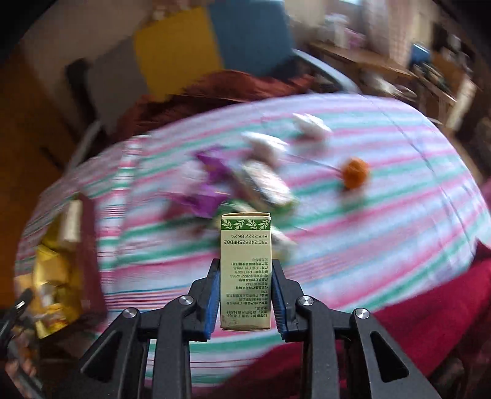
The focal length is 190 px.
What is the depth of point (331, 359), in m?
0.04
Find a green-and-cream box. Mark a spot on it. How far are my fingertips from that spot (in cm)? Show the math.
Where the fingertips would meet: pixel (246, 267), depth: about 12.9 cm
Green-and-cream box: pixel (246, 232), depth: about 10.9 cm
Forward = object depth - fingertip depth = 10.9 - 12.9 = -2.0 cm
Right of the fingertips: about 0.0 cm
Down from the fingertips: about -2.7 cm
Distance = sqrt(forward^2 + right^2 + down^2) = sqrt((-2.0)^2 + 0.0^2 + (-2.7)^2) = 3.4 cm
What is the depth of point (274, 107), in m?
0.39
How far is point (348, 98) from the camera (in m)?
0.39
